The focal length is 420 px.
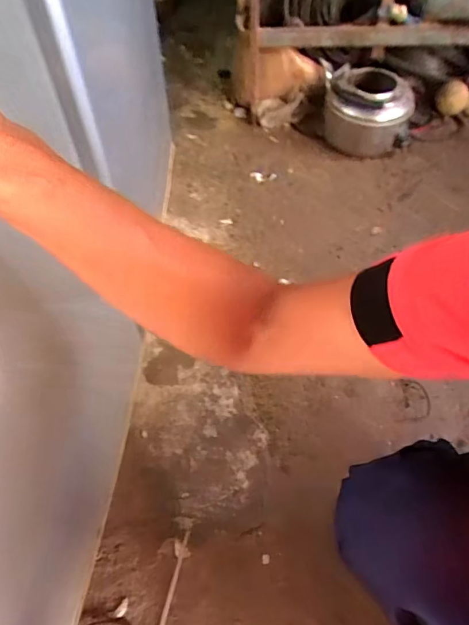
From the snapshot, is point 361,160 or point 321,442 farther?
point 361,160

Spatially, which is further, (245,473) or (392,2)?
(392,2)

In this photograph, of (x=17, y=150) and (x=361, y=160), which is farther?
(x=361, y=160)

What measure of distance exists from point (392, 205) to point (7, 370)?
996 millimetres

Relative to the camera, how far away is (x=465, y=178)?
44.56 inches

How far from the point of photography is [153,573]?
578 mm

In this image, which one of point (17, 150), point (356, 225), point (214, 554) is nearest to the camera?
point (17, 150)

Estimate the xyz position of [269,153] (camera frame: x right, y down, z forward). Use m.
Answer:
(0.104, -0.468, 1.243)

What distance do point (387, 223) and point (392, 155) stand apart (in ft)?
0.910

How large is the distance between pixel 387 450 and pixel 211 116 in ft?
3.815

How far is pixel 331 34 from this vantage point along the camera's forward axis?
3.617 feet

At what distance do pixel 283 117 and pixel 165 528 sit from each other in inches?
45.01

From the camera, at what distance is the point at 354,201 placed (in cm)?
107.1

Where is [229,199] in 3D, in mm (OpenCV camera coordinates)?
(-14, -295, 1107)

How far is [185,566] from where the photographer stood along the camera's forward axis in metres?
0.581

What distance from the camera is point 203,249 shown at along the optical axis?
0.284 m

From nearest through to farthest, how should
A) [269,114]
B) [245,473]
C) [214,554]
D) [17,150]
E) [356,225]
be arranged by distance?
1. [17,150]
2. [214,554]
3. [245,473]
4. [356,225]
5. [269,114]

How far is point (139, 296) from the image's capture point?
25.2 cm

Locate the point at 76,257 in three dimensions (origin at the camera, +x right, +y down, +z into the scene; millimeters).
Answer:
(-82, -29, 221)

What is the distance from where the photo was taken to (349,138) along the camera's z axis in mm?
1207

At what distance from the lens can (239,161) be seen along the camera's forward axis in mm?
1218

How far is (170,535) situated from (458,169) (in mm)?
1138

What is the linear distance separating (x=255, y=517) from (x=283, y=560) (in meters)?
0.067
